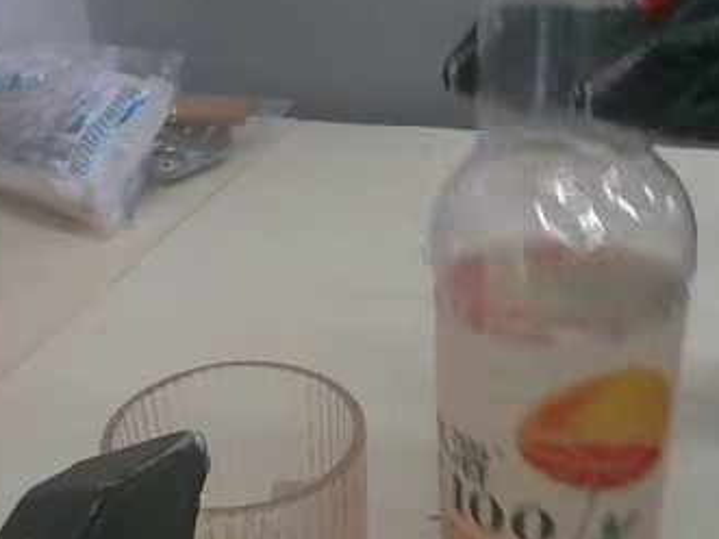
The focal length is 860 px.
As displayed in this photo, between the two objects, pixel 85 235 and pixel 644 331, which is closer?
pixel 644 331

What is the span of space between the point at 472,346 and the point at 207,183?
1.633 ft

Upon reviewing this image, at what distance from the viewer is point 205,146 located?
0.689m

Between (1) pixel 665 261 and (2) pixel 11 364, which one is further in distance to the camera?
(2) pixel 11 364

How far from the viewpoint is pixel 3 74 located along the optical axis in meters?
0.664

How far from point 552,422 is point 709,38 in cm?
8.8

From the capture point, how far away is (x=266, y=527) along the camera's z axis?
193mm

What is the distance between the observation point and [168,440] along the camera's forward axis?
0.092 metres

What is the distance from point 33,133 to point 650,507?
20.40 inches

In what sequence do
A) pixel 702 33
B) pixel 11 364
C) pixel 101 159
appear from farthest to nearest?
pixel 101 159 > pixel 11 364 > pixel 702 33

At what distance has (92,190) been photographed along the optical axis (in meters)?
0.569

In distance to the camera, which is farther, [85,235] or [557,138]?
[85,235]

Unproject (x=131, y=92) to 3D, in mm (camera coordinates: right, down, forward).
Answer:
(-152, -116, 599)

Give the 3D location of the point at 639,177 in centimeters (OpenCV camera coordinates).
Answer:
(6.1, -2.0, 18.6)

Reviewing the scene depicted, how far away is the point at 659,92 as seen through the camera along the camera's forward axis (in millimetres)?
185

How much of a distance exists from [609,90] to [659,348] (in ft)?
0.189

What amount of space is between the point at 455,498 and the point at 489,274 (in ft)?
0.209

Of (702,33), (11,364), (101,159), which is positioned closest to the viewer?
(702,33)

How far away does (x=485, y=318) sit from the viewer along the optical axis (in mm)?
190

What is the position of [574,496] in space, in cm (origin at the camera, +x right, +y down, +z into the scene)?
(5.1, 5.4, 19.7)

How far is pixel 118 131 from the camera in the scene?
584mm

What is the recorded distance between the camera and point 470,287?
0.191 metres

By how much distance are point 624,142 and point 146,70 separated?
48.4cm
